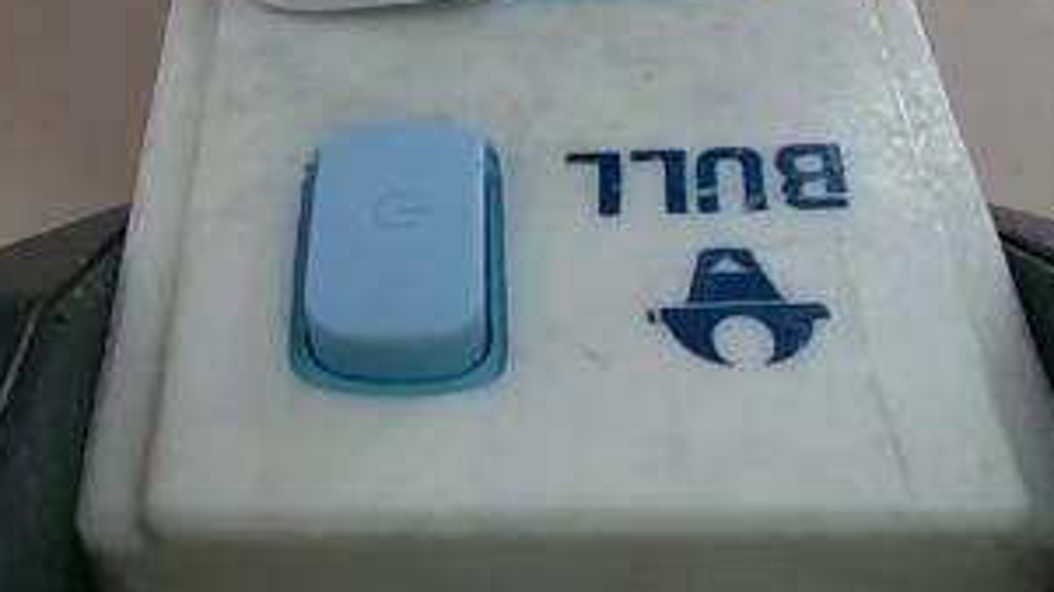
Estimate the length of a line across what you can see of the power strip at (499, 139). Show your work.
Real span ≈ 6.3 cm
Edge pixels: (122, 268), (908, 1)
Apparent span = sqrt((908 - 122)^2 + (268 - 1)^2) = 830 px
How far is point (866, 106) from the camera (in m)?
0.100
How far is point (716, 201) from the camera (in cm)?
9.4
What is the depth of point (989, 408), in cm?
8.1
